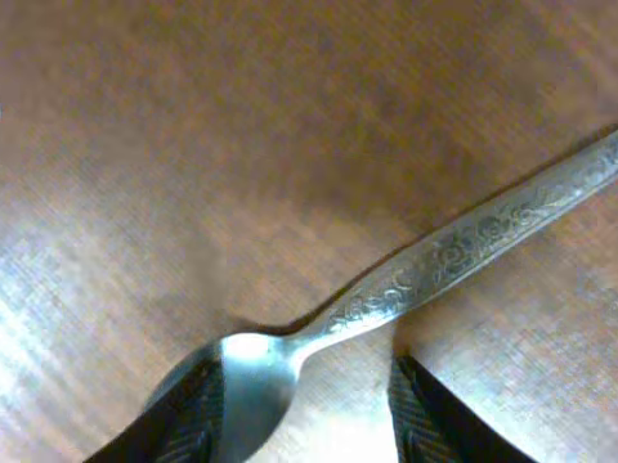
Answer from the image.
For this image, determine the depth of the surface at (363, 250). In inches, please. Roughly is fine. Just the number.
3
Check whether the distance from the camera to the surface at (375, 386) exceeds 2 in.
yes
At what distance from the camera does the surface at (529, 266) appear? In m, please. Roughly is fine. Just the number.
0.07
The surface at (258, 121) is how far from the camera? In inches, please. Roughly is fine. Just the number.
3
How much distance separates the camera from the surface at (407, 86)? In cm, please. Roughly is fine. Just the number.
7
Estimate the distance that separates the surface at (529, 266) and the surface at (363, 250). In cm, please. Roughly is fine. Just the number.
3
